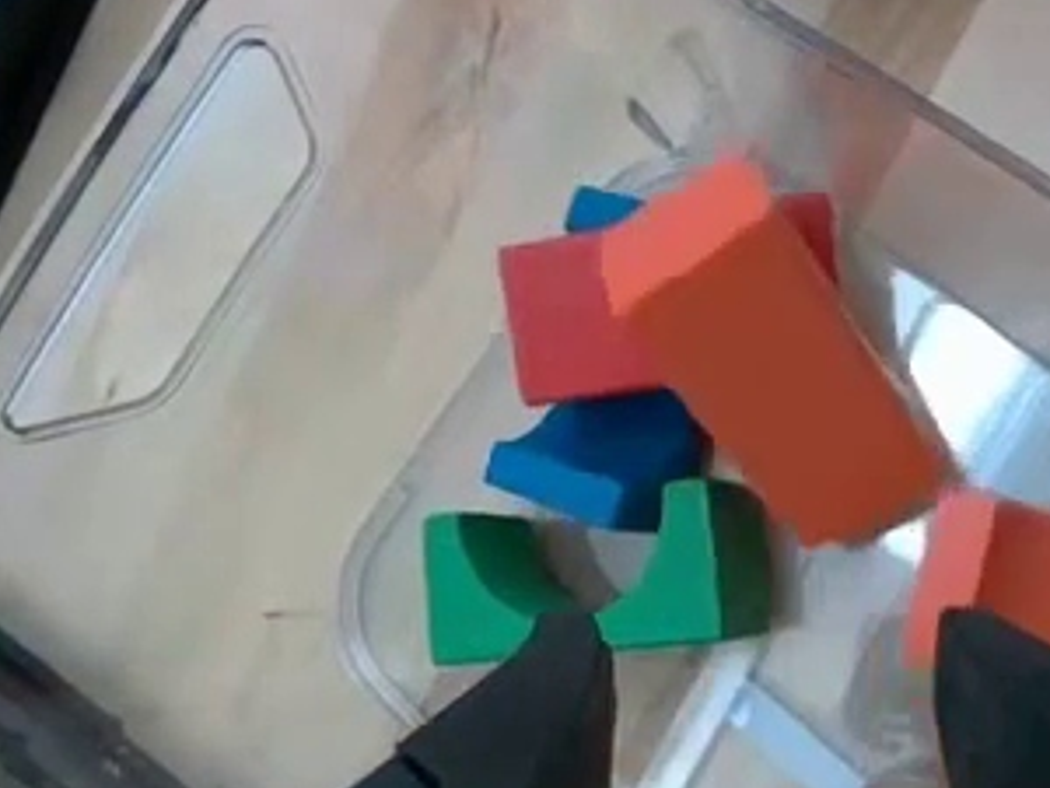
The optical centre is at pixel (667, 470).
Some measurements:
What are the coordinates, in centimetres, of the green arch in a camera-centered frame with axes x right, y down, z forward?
(0.2, 2.3, 20.9)
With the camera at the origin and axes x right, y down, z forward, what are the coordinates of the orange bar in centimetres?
(1.6, -2.0, 19.7)
